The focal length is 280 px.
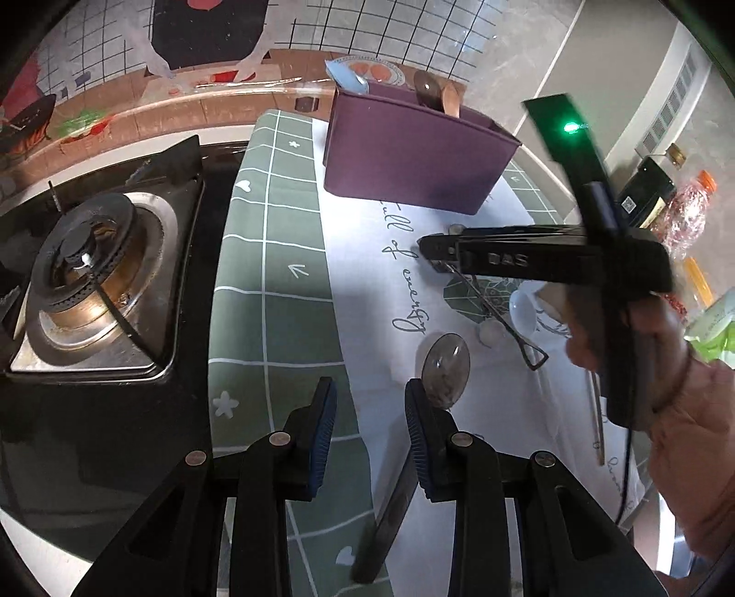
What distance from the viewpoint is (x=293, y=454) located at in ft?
0.241

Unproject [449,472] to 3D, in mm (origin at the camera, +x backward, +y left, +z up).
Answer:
(-67, -22, -45)

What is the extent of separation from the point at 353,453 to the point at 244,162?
10.78 inches

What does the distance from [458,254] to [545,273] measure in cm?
5.1

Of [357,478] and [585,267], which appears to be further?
[357,478]

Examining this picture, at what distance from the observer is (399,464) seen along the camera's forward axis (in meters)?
0.147

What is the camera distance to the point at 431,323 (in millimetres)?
208

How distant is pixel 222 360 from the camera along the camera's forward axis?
0.137m

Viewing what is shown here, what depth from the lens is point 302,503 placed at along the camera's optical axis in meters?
0.114

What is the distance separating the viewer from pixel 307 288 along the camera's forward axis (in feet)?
0.632

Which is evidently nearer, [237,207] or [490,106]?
[237,207]

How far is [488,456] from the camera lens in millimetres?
66

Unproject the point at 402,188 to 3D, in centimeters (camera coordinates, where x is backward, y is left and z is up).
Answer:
(-26.0, -3.4, 12.0)

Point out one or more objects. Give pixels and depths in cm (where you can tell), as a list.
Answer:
- gas burner [91,276]
- green checked cloth [275,285]: 18.0 cm
- dark spoon [446,370]: 17.1 cm

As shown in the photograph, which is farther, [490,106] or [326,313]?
[490,106]

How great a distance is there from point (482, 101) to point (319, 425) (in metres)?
0.527

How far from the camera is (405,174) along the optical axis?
0.802 ft

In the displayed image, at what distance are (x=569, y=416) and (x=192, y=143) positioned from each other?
414mm
